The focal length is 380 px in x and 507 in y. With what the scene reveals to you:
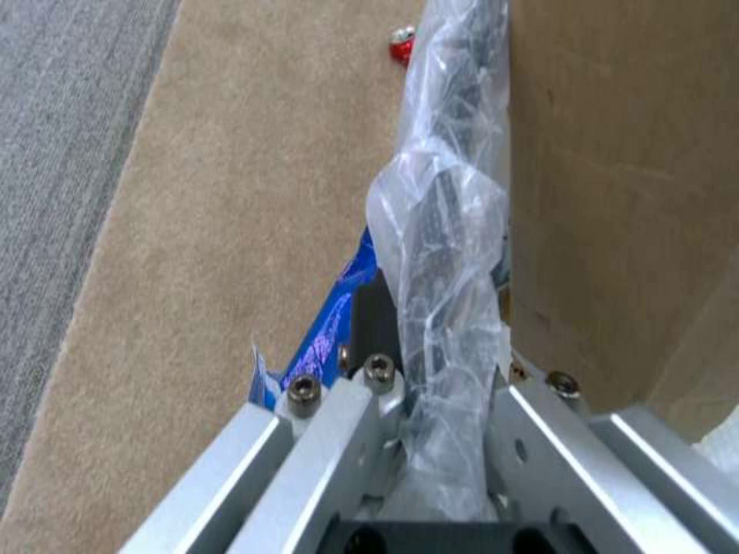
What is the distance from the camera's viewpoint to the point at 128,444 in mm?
388

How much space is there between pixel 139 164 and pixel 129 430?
0.876ft

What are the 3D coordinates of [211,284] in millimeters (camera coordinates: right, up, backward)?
(-193, -5, -458)

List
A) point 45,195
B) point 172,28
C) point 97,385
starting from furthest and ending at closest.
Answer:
point 172,28
point 45,195
point 97,385

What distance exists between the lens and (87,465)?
37.7 cm

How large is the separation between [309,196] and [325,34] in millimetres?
243

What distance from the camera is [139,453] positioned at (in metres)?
0.387

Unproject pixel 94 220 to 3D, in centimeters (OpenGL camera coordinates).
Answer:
(-35.0, 5.5, -47.2)

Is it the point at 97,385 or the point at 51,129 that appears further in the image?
the point at 51,129

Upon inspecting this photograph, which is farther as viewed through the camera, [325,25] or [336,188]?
[325,25]

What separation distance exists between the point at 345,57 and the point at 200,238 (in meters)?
0.318

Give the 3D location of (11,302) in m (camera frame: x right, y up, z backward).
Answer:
(-0.415, -0.021, -0.428)

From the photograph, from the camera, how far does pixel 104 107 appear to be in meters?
0.534

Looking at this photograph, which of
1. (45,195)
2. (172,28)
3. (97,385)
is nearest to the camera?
(97,385)

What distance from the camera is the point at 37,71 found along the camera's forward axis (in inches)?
21.34

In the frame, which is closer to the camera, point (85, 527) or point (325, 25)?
point (85, 527)

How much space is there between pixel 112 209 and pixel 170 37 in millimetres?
246

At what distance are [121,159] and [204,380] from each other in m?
0.272

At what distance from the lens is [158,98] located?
0.542 meters

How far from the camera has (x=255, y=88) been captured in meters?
0.567

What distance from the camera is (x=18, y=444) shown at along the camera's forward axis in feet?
1.251

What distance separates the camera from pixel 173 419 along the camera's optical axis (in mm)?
402

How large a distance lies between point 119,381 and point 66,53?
414mm
